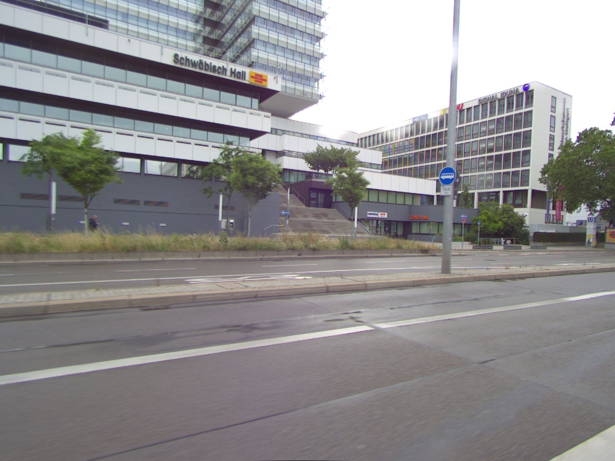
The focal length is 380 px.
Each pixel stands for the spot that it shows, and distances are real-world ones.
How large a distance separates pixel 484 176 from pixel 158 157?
2418 inches

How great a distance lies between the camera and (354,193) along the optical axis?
1081 inches

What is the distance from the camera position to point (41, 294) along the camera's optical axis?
6596 millimetres

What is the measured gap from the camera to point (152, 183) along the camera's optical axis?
3804 cm

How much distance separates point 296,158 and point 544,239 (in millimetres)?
41914

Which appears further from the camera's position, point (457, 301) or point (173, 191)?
point (173, 191)

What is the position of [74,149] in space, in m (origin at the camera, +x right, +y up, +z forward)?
(-11.40, 3.81, 18.44)

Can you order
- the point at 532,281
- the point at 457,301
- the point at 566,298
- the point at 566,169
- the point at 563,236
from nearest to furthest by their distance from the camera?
the point at 457,301 < the point at 566,298 < the point at 532,281 < the point at 566,169 < the point at 563,236

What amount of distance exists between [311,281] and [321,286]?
27cm

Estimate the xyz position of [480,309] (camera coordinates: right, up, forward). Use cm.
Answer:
(341, -149, 747)

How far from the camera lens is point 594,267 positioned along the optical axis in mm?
16676

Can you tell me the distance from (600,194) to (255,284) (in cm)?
5652

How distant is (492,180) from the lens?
236ft

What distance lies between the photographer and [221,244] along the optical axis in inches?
802

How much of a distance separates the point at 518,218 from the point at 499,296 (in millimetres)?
59807

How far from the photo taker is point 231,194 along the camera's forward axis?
4247 cm

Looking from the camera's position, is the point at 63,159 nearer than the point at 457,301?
No

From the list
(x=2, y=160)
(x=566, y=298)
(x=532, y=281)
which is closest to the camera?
(x=566, y=298)

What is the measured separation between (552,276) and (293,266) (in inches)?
366

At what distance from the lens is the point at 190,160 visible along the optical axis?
41173 millimetres

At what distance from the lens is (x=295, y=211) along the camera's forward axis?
51.8 metres

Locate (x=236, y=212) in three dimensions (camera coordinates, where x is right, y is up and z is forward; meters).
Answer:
(-8.07, 1.96, 42.71)
